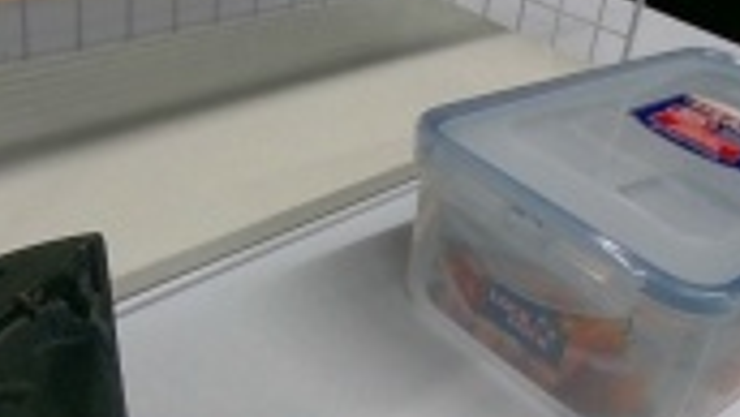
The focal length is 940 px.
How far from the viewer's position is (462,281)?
308 millimetres

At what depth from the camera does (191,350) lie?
298mm

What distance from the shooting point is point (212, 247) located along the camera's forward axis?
1.086 ft

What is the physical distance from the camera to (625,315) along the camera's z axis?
0.255 metres

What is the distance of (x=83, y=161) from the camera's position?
14.18 inches

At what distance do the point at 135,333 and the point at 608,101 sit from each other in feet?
0.598

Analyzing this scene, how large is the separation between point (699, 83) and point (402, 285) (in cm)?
14.6

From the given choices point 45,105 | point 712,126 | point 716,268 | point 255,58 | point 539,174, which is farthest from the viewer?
point 255,58

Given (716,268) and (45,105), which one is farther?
(45,105)

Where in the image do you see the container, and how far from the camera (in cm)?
[669,229], 26.5 cm

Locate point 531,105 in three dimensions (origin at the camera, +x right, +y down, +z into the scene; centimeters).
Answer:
(5.7, -3.6, 32.4)

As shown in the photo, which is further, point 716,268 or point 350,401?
point 350,401

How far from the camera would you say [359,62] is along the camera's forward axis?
18.74 inches

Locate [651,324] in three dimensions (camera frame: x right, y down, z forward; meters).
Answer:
(0.078, 0.032, 0.249)

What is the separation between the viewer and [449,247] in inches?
12.09

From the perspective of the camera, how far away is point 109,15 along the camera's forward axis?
0.521 metres

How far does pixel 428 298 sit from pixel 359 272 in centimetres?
3.1

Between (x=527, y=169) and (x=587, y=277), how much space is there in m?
0.041
